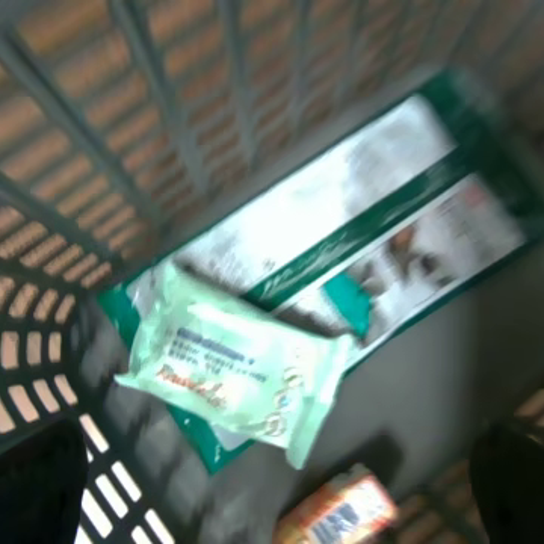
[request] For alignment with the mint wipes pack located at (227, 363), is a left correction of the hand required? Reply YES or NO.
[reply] YES
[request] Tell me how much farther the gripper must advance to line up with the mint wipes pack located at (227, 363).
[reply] 17 centimeters.
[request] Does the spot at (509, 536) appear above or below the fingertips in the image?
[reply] Below.
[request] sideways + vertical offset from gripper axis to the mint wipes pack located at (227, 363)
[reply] Left 3 centimeters, then down 11 centimeters.
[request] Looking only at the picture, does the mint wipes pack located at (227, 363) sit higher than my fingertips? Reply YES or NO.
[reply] YES.
